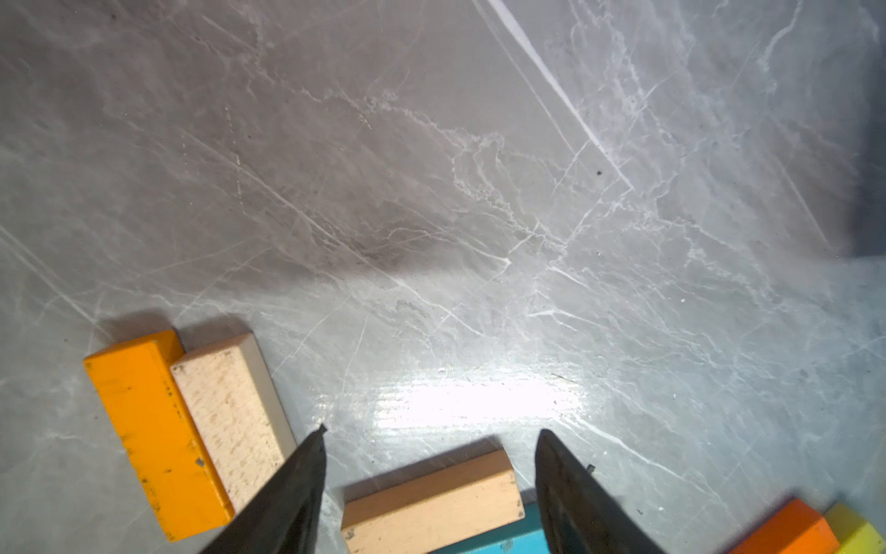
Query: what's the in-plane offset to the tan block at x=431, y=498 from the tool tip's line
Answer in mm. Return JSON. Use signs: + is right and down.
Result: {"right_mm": -1, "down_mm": 73}
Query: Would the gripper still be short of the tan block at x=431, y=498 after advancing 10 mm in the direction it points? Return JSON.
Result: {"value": true}
